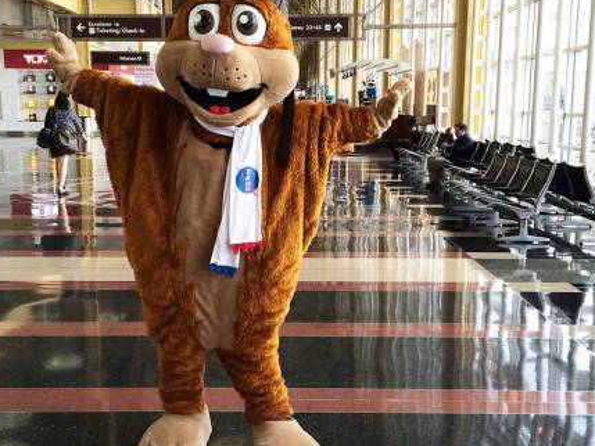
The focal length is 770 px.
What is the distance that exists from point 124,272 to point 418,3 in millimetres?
21426

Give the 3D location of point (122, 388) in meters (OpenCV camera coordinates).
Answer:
(-0.92, 0.87, 4.00)

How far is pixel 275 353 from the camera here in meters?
3.16

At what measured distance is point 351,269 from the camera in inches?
276

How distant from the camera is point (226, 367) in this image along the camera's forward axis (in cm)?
324

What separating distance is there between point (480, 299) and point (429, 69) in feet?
67.0

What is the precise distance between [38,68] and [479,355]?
1334 inches

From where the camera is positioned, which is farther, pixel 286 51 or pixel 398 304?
pixel 398 304

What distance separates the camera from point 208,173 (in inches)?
116

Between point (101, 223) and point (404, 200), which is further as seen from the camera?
point (404, 200)

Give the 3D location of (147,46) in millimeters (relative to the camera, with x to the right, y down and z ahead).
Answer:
(-7994, -9435, 40502)

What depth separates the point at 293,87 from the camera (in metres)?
2.96

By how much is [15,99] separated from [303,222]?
131 ft

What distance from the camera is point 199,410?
3.31 m

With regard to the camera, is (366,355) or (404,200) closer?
(366,355)

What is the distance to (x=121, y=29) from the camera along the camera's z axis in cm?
2026

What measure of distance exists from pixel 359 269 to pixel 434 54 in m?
19.0

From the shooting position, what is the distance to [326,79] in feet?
199

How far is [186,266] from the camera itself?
2.97 m

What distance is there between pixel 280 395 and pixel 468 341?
207cm

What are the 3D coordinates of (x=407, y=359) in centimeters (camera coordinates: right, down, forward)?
(65, 81, 455)

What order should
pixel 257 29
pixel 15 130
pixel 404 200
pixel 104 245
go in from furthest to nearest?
pixel 15 130
pixel 404 200
pixel 104 245
pixel 257 29

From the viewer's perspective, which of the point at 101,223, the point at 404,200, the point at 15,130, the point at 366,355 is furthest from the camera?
the point at 15,130
